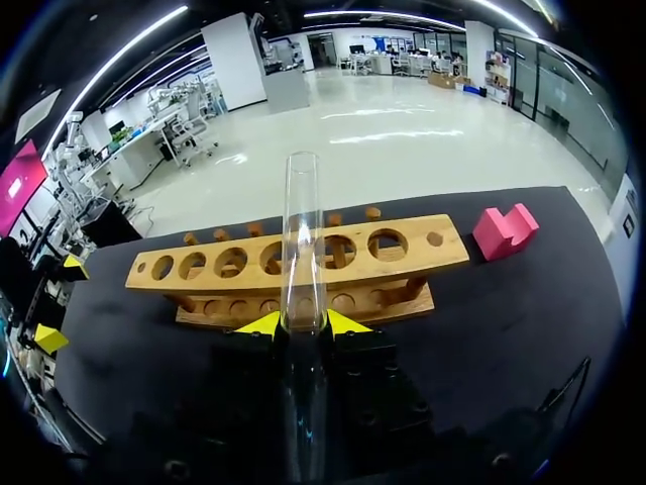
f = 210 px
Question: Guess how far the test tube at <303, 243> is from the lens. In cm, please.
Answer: About 10 centimetres.

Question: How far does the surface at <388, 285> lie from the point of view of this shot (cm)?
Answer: Looks like 16 centimetres.

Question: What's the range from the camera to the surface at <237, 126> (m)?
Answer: The surface at <237, 126> sits about 3.10 metres away.

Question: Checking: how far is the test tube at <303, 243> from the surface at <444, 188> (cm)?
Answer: Looks like 175 centimetres.

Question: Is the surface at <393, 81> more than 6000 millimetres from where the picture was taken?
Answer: no

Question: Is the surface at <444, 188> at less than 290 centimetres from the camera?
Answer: yes

